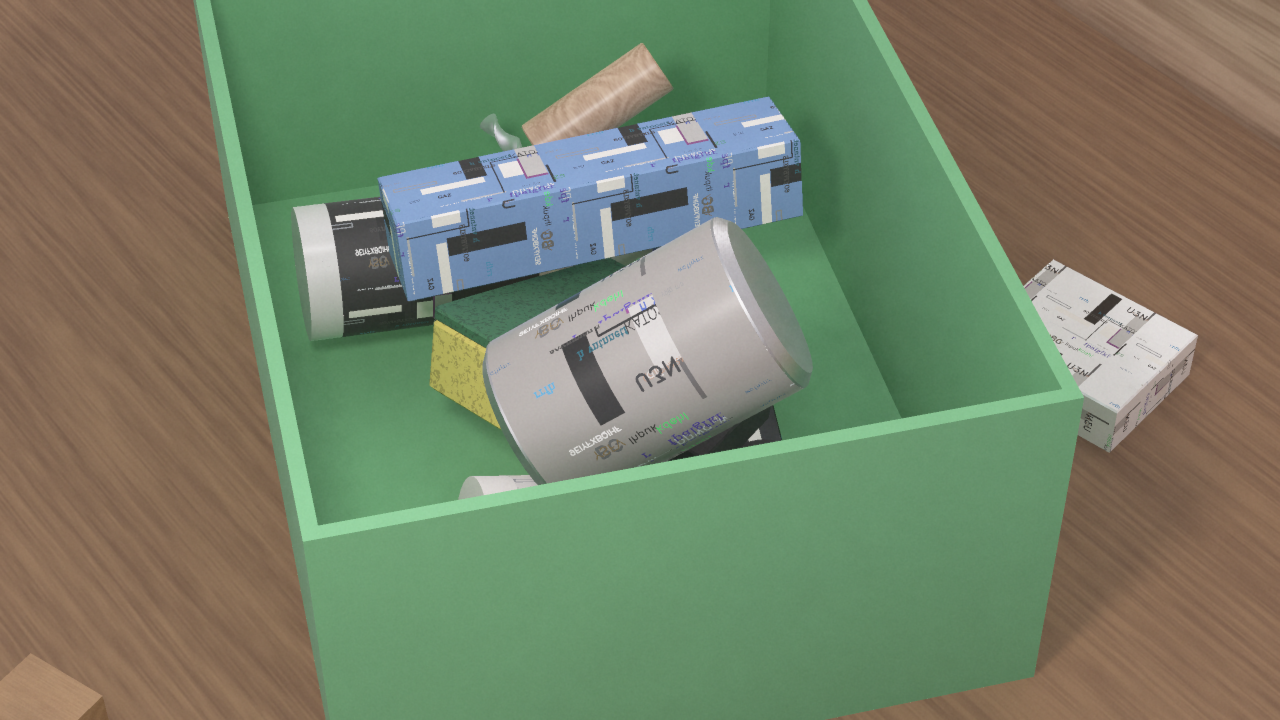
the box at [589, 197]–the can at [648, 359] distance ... 0.183 meters
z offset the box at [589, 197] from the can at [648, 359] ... 0.167 meters
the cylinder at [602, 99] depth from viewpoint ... 1.114 meters
